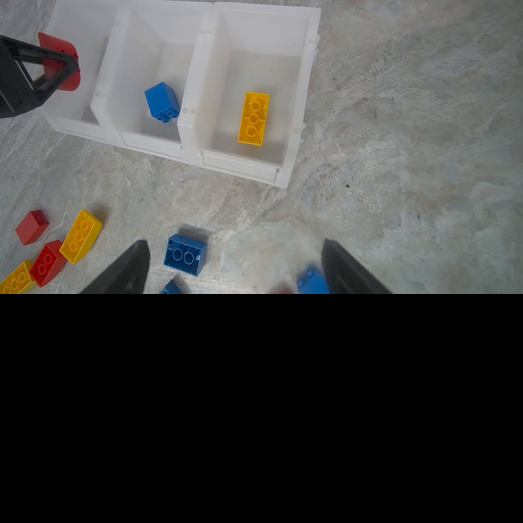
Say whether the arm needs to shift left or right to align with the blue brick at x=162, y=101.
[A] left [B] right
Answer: [A]
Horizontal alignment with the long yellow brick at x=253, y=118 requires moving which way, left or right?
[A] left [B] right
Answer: [B]
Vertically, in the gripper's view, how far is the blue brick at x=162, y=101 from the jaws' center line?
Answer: Up: 5 mm
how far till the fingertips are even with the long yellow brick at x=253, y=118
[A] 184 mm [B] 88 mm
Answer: [A]
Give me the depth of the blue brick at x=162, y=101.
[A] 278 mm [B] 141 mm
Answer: [A]
